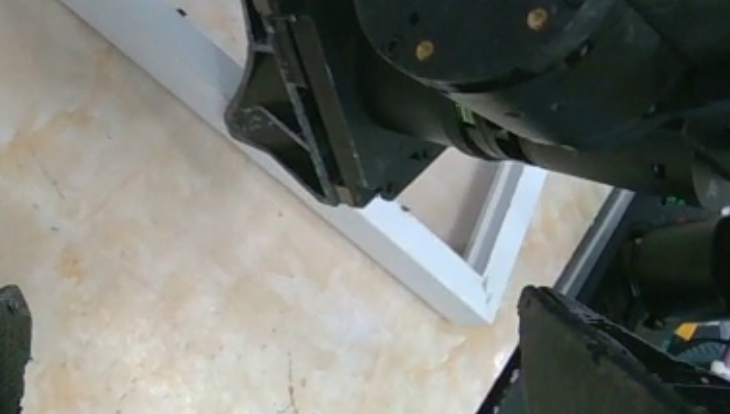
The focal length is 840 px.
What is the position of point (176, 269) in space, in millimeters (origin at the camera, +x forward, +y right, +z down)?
(354, -82, 27)

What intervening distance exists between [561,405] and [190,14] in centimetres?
29.2

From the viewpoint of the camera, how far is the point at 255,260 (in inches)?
14.94

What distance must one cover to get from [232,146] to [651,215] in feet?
1.019

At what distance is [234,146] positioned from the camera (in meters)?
0.380

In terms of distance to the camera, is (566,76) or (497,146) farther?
(497,146)

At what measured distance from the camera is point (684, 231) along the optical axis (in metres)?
0.515

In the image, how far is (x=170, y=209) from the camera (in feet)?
1.167

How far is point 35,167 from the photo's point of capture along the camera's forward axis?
0.320 metres

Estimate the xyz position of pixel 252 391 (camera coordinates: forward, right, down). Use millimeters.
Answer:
(369, -51, 82)

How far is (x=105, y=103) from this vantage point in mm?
342

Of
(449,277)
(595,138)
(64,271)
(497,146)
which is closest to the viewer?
(595,138)

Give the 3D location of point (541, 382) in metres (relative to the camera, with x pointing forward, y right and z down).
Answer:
(0.139, 0.028, 0.028)

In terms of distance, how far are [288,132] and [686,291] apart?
11.76 inches

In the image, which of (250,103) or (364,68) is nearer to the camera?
(364,68)

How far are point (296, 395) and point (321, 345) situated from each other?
27 millimetres

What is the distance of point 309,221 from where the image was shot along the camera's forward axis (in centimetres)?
40.2

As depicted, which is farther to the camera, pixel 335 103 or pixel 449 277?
pixel 449 277

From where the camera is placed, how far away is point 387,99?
25.4 centimetres

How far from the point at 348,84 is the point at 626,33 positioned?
11.7cm

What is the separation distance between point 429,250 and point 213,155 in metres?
0.123

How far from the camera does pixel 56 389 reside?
12.34 inches

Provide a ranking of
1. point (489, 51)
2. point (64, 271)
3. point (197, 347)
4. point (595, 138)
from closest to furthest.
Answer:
point (489, 51) < point (595, 138) < point (64, 271) < point (197, 347)
